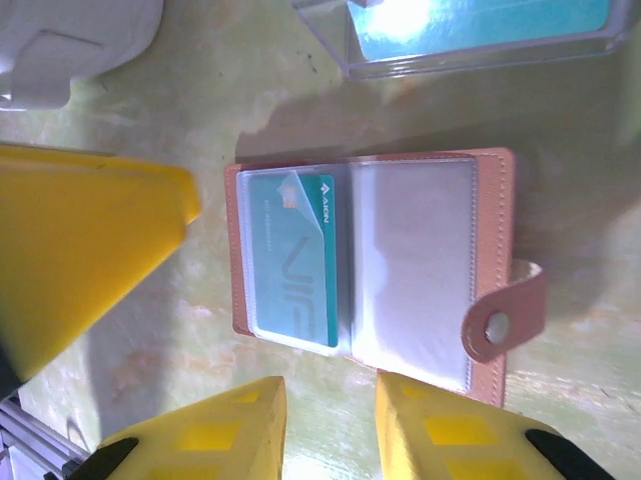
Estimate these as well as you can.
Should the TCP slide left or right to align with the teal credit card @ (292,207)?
left
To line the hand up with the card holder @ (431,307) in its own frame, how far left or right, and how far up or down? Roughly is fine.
right by 4 centimeters and down by 2 centimeters
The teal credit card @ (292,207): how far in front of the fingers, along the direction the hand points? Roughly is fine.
approx. 12 centimeters
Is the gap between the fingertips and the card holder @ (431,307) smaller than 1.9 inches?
no
